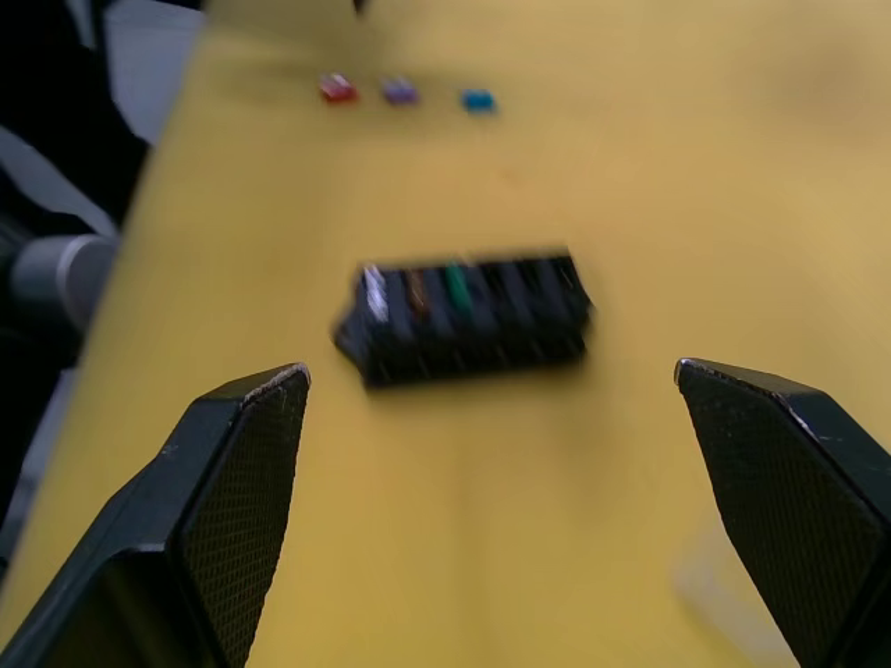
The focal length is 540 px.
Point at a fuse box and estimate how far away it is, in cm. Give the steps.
Location: (467, 327)
Opposite edges: (334, 328), (590, 314)
Apparent size = √((590 - 334)² + (328 - 314)²) = 256 px
Real size ≈ 10.3 cm
Depth = focal length · real size / apparent size = 540 · 10.3 / 256 = 21.7 cm
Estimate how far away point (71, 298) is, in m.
0.362
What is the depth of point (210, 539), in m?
0.061
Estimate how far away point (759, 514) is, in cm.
7.8
